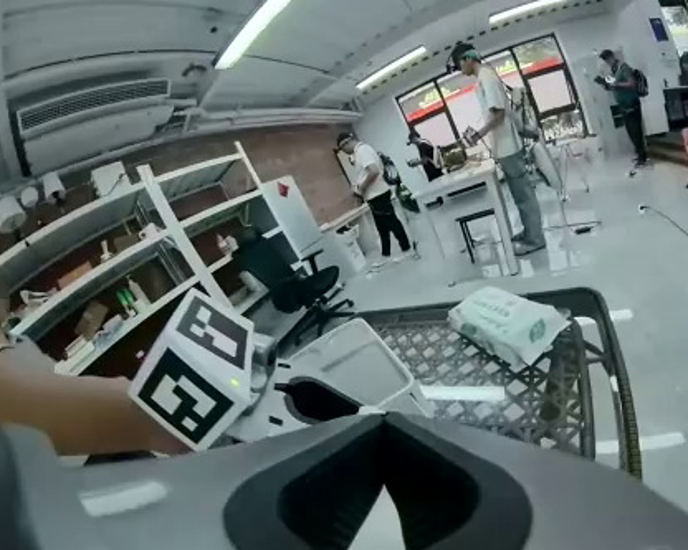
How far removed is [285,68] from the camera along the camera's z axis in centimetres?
268.4

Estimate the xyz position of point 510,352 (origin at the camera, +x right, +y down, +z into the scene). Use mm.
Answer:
(235, 111, 296)

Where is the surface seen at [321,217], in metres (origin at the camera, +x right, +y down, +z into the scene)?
(-0.360, -0.910, 3.913)

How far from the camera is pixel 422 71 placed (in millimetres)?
3723

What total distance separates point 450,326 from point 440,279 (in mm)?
1726

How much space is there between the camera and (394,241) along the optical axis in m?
3.385

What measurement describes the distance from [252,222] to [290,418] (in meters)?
2.865

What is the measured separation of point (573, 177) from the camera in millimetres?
2601

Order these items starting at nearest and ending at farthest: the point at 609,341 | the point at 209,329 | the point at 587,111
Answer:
the point at 209,329
the point at 609,341
the point at 587,111

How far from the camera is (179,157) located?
243.4cm

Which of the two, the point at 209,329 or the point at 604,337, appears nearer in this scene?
the point at 209,329

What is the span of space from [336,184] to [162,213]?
122.95 inches

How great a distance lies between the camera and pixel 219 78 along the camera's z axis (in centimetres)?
202.6

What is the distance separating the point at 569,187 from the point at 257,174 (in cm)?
416.3

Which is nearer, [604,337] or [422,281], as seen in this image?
[604,337]

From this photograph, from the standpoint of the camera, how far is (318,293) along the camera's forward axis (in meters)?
2.006

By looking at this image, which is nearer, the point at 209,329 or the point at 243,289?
the point at 209,329

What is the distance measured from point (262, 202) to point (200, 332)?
2.621m

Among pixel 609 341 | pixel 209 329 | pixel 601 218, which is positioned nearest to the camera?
pixel 209 329

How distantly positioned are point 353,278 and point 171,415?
3073 mm

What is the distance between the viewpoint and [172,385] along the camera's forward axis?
13.4cm

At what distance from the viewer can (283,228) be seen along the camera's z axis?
253.7 centimetres

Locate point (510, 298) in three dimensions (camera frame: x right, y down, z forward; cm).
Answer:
(26.7, 3.6, 34.5)
